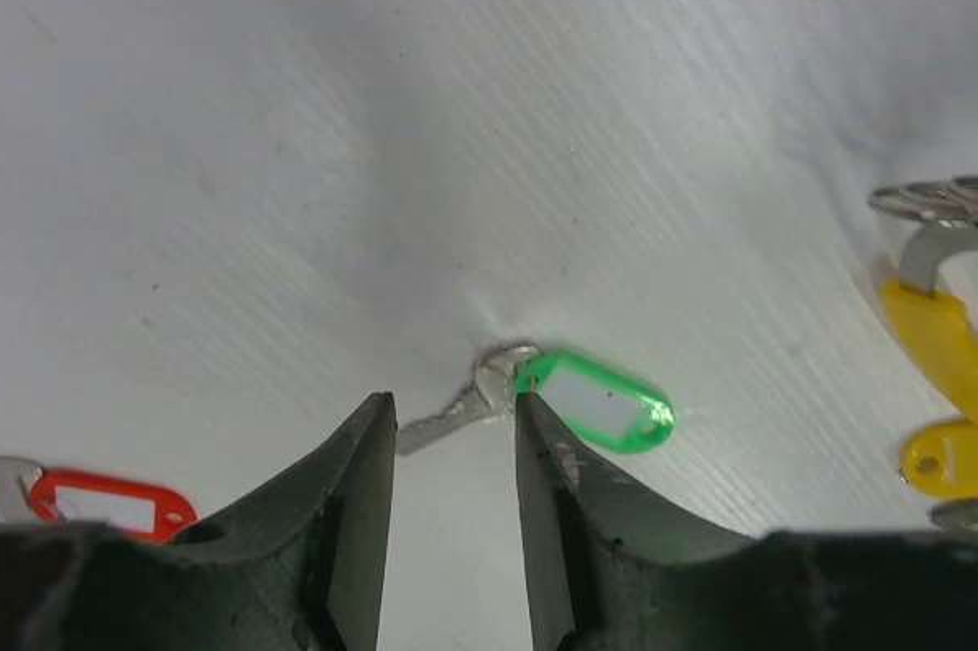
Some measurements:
From the camera's view, which side of the green-tagged key at pixel (618, 413) should I push, left or right, to slide it toward the yellow-tagged key at pixel (939, 457)?
Answer:
left
Knock the red tag at pixel (150, 512) into the green-tagged key at pixel (618, 413): which way does the green-tagged key at pixel (618, 413) go on camera, right or left?
Answer:
right
Does the red tag at pixel (150, 512) come after or before the image centre in a right-to-left scan?
Answer:
after
